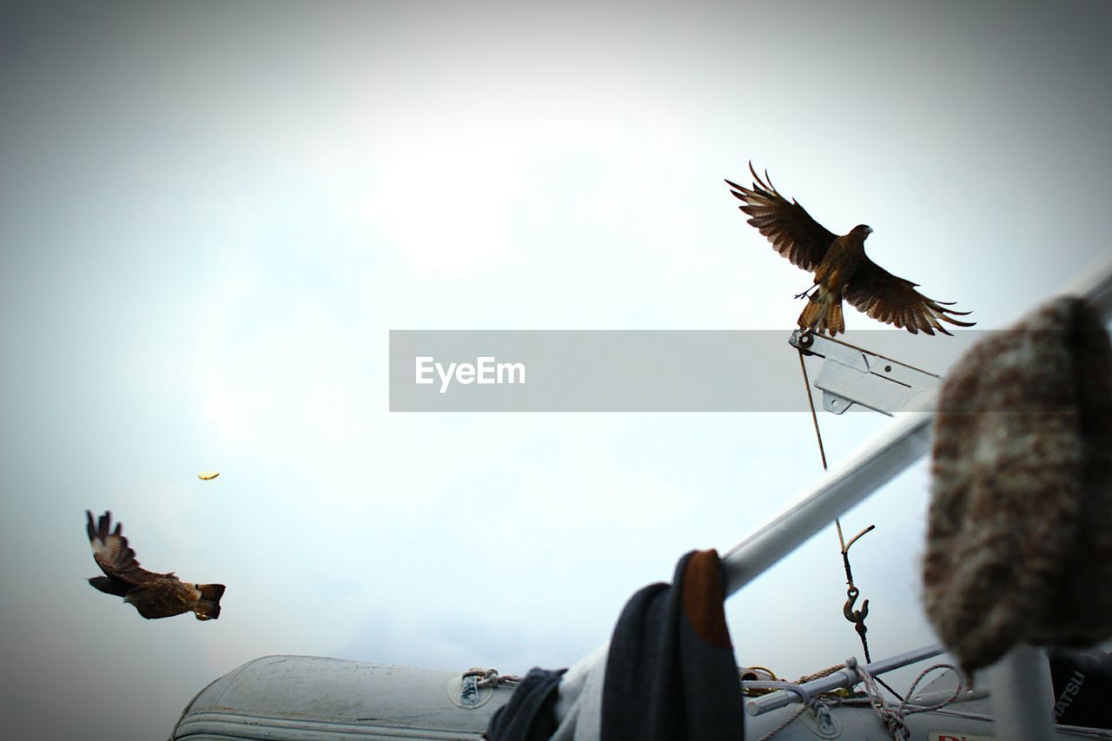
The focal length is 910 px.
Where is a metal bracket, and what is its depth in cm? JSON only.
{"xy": [863, 376], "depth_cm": 237.0}
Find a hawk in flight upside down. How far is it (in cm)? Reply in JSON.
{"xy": [837, 267], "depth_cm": 312.6}
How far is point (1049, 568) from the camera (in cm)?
88.1
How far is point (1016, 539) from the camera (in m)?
0.90
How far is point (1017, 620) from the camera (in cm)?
89.2
